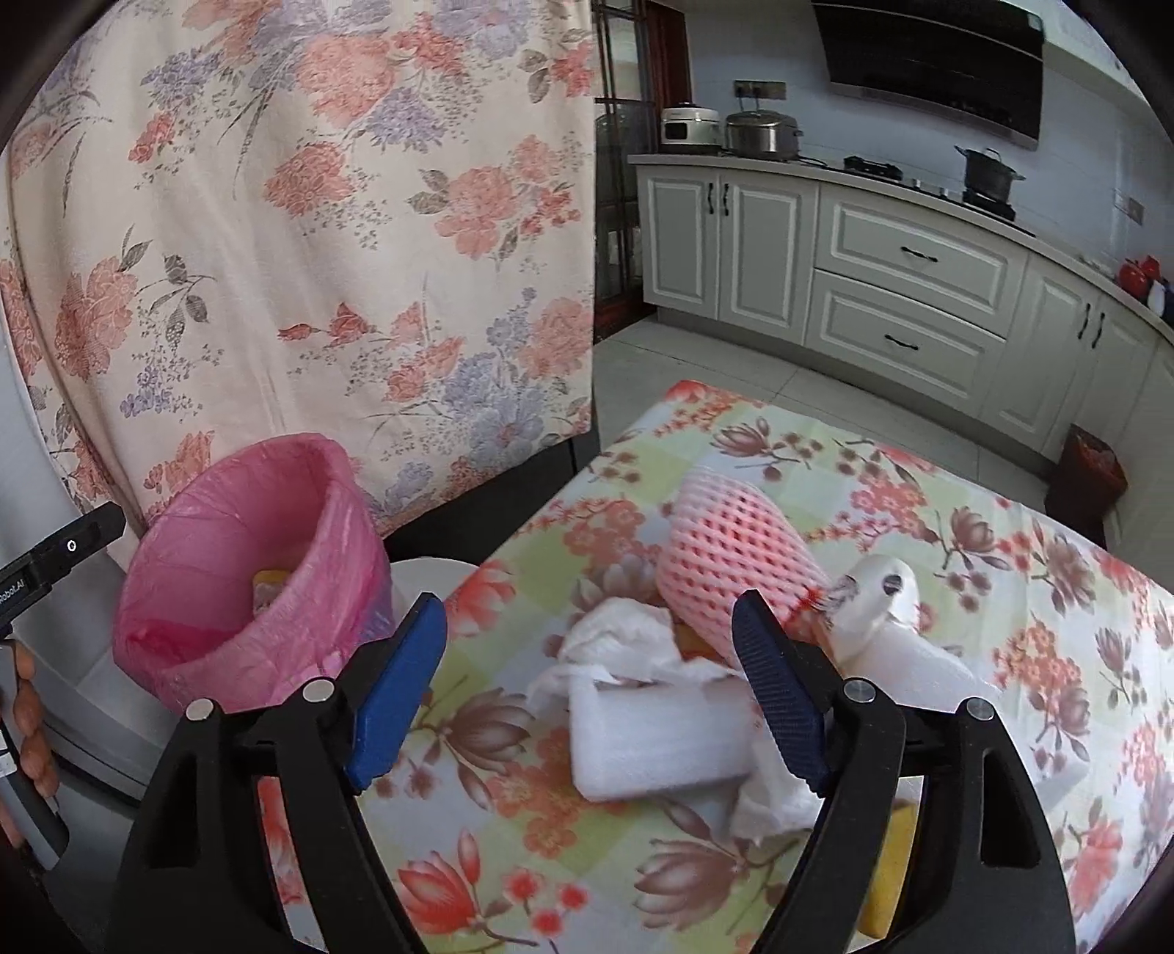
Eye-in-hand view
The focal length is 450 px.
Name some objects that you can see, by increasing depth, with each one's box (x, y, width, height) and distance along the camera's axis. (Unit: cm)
white foam block: [569, 674, 185, 127]; 17.3 cm
crumpled white tissue: [528, 597, 226, 204]; 18.2 cm
pink foam fruit net: [657, 467, 171, 202]; 21.6 cm
pink trash bin: [113, 434, 280, 279]; 23.9 cm
white rice cooker: [661, 103, 62, 51]; 138.9 cm

